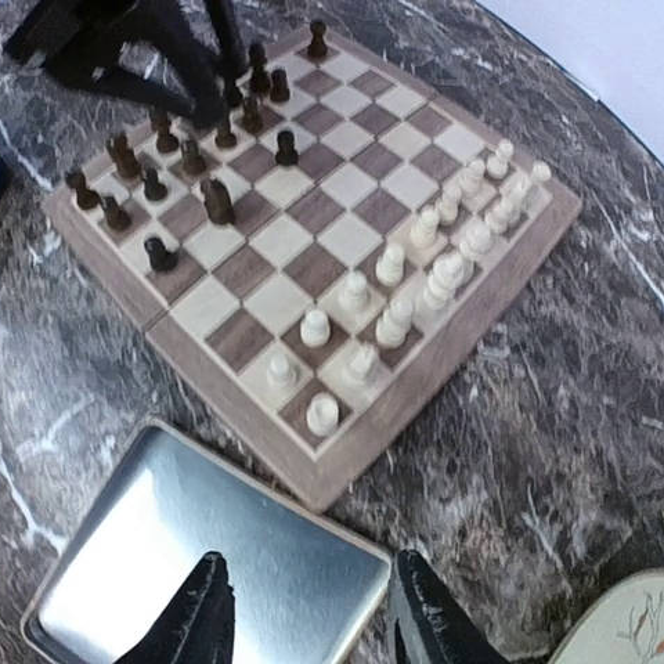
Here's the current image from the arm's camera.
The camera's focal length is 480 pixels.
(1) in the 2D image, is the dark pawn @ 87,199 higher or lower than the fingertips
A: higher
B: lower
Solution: A
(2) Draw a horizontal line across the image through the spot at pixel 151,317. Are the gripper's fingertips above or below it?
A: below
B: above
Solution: A
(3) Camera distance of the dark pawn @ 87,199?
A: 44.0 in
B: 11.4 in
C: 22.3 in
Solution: B
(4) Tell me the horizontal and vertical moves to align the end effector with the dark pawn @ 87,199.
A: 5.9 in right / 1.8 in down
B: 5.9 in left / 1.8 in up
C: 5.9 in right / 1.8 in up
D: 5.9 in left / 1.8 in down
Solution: B
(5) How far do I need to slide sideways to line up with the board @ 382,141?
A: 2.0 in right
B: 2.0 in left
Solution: A
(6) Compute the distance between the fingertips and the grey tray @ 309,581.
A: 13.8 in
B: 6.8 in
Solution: B
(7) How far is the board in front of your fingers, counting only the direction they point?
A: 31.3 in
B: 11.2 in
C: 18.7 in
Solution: B
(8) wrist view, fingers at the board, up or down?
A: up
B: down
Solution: A
